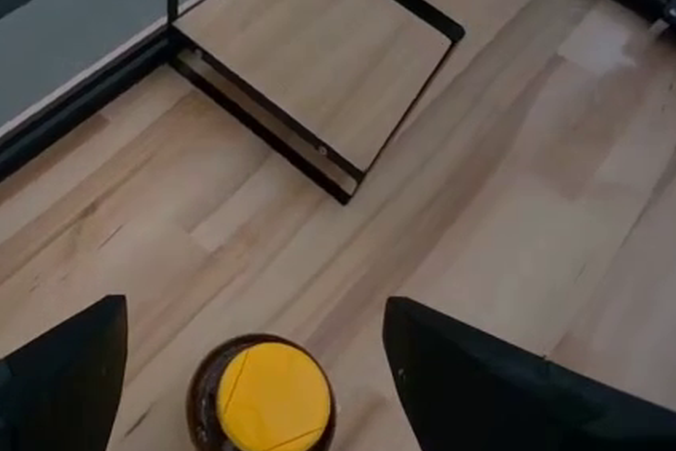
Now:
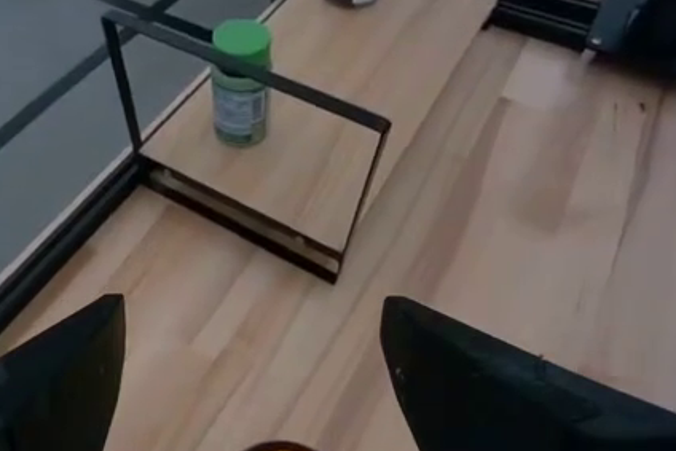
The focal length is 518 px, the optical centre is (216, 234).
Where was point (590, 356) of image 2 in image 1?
[577, 324]
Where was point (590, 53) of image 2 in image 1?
[662, 25]
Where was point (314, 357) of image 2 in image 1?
[311, 271]
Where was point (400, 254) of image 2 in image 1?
[418, 189]
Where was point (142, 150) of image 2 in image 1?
[177, 23]
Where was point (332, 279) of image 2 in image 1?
[344, 200]
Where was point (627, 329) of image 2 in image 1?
[619, 306]
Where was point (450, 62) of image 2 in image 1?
[518, 1]
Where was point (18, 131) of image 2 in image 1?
out of view
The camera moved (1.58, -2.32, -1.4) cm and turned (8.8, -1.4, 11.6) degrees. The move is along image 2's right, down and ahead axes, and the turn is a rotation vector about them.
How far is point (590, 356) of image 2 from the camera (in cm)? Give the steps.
In image 1: (577, 324)
Lens distortion: small
Without the rotation = (577, 324) rotated by (-8.8, 1.4, -11.6) degrees = (626, 330)
Parallax in x = 626 − 590 = 36 px
Pixels from centre = 626 − 216 = 410 px
Depth = (focal length × move right − pixels from centre × move ahead) ÷ parallax = (518 × 1.58 − 410 × (-1.4)) ÷ 36 = (818.44 − (-574)) ÷ 36 = 1392.44 ÷ 36 = 38.7 cm
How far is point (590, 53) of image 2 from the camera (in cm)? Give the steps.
In image 1: (662, 25)
Lens distortion: small
Without the rotation = (662, 25) rotated by (-8.8, 1.4, -11.6) degrees = (615, 28)
Parallax in x = 615 − 590 = 25 px
Pixels from centre = 615 − 216 = 399 px
Depth = (focal length × move right − pixels from centre × move ahead) ÷ parallax = (518 × 1.58 − 399 × (-1.4)) ÷ 25 = (818.44 − (-558.6)) ÷ 25 = 1377.04 ÷ 25 = 55.1 cm
